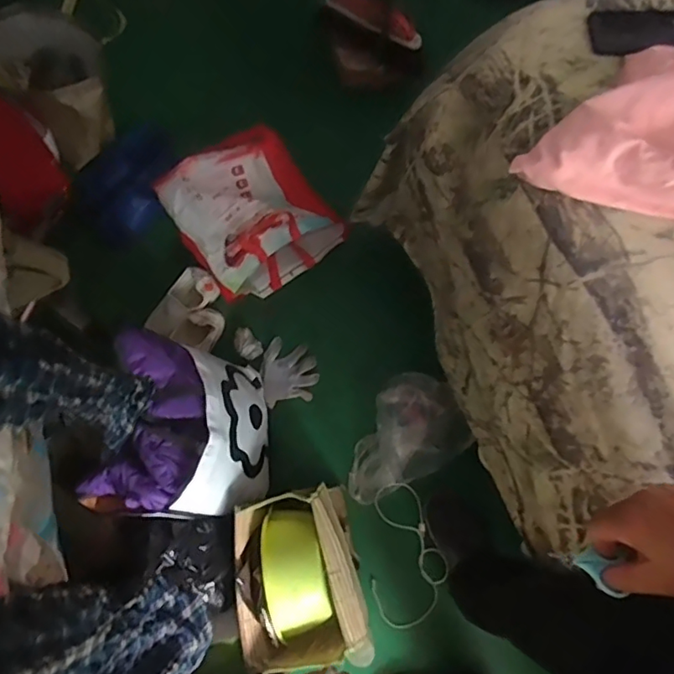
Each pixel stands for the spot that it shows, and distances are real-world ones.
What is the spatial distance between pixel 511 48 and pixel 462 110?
0.112 meters

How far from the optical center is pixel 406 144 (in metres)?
1.040

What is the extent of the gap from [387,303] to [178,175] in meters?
0.642

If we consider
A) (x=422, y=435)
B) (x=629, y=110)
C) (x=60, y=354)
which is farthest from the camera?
(x=422, y=435)

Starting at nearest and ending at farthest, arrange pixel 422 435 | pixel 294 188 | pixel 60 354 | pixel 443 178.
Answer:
1. pixel 60 354
2. pixel 443 178
3. pixel 422 435
4. pixel 294 188

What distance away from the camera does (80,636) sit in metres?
0.407

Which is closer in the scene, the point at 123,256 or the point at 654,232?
the point at 654,232

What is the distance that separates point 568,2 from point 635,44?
0.125 m

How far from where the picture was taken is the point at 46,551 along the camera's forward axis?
46.1cm

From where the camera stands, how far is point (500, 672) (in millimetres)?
1026

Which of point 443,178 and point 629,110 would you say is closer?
point 629,110

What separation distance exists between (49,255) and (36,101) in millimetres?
596

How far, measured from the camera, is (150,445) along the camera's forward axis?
1.051 meters

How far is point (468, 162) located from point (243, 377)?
687mm

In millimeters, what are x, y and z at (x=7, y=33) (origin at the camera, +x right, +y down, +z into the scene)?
(-903, -830, 1498)

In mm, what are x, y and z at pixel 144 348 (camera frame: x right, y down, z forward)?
(-374, 22, 1063)

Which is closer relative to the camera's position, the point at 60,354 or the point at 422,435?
the point at 60,354

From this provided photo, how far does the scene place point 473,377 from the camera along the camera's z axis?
3.423 ft

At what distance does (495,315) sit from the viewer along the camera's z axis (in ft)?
2.856

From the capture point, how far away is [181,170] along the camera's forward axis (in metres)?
1.405

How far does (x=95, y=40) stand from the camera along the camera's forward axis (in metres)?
1.471

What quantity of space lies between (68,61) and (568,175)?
4.763ft

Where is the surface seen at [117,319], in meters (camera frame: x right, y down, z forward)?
(-0.651, -0.051, 1.624)
